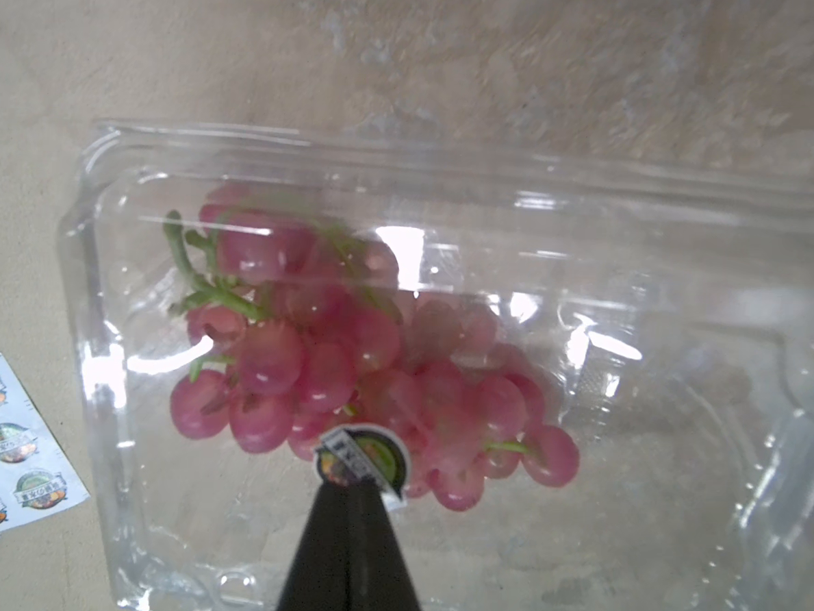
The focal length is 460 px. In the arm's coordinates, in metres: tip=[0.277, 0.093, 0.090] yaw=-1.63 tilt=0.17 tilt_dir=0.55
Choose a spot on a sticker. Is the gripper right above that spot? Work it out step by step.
Sticker: at (362, 453)
Where the gripper would land: (366, 377)
Offset right in the picture ≈ 0.002 m
Offset up in the picture ≈ 0.008 m (measured in the arm's xy plane; from this camera angle, the point appears below the landing spot)
Picture right, in the arm's axes = (cos(yaw), sin(yaw)) = (cos(-1.63), sin(-1.63)) = (-0.059, -0.998)
Picture up, in the arm's axes = (-sin(yaw), cos(yaw)) = (0.998, -0.059)
Move = offset right × picture right + offset up × picture up = 0.002 × (-0.059, -0.998) + 0.008 × (0.998, -0.059) = (0.008, -0.002) m
New position = tip + move = (0.277, 0.093) + (0.008, -0.002) = (0.285, 0.091) m
Length of the move = √(0.008² + (-0.002)²) = 0.008 m
Lined up (within 0.02 m)? 0.008 < 0.02, so yes
